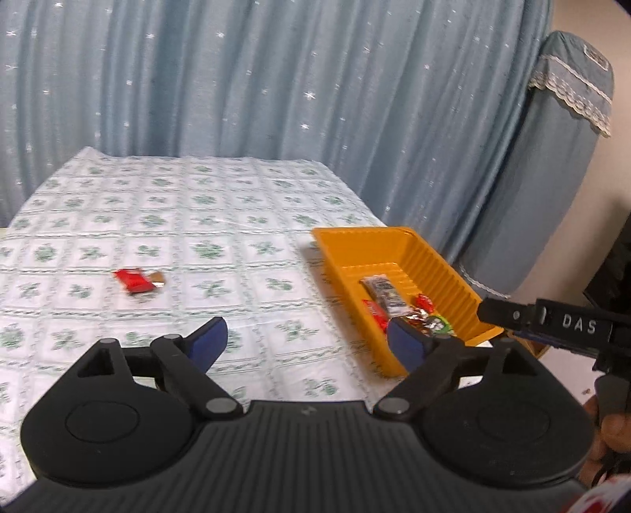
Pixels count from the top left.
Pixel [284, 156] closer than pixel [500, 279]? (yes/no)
yes
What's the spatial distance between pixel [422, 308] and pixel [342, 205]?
337 mm
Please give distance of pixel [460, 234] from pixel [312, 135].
937 mm
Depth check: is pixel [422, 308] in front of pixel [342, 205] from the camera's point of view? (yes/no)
yes
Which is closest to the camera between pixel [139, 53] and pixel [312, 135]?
pixel [139, 53]
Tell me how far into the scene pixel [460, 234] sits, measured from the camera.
1361 mm
